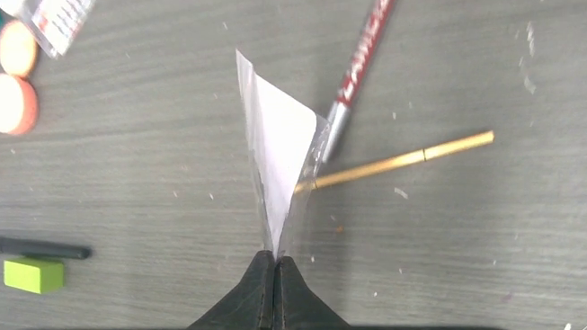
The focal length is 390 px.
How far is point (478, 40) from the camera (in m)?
0.233
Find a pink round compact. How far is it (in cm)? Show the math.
Pixel: (10, 100)
Edge pixels: (10, 75), (10, 133)
Size in pixels = 133 − 75 = 58 px
Physical size ≈ 5.5 cm
Depth = focal length × physical size ÷ size in pixels = 390 × 5.5 ÷ 58 = 37.0 cm
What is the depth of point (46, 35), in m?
0.362
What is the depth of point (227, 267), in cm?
30.6
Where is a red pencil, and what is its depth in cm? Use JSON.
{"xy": [338, 116], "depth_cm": 25.7}
